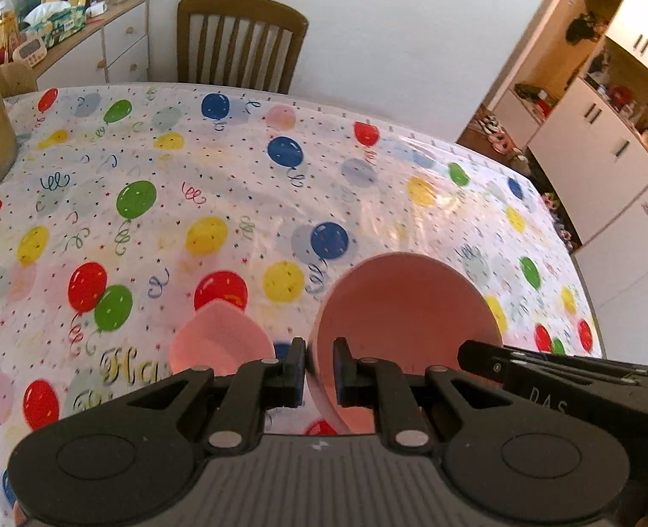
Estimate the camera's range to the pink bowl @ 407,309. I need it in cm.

roughly 18.5 cm

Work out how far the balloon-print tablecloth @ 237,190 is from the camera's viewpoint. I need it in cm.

roughly 31.9 cm

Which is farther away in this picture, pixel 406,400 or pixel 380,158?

pixel 380,158

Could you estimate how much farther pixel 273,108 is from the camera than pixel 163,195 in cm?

roughly 11.0 cm

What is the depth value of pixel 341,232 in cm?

roughly 32.5 cm

